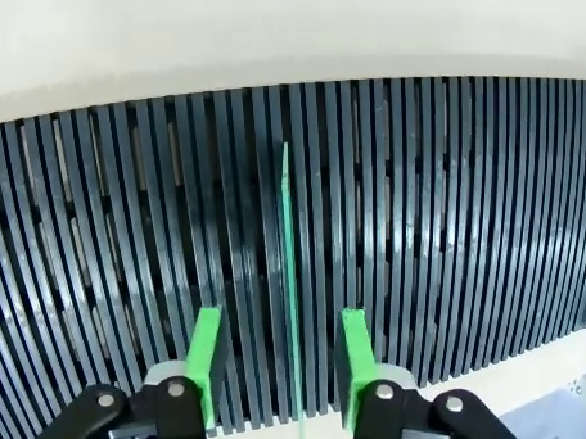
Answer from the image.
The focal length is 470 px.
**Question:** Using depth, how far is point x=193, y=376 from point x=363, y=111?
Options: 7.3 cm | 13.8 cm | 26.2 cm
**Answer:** 13.8 cm

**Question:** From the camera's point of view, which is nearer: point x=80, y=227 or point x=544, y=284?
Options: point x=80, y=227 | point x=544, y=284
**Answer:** point x=80, y=227

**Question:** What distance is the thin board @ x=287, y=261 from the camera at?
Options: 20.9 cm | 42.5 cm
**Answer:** 20.9 cm

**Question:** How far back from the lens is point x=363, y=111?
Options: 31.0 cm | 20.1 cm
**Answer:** 20.1 cm

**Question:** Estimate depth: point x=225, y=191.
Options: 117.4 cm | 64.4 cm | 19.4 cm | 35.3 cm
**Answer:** 19.4 cm

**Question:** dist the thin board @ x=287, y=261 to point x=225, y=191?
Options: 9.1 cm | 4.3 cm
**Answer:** 4.3 cm

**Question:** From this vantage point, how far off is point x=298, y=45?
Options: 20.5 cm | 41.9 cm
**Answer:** 20.5 cm

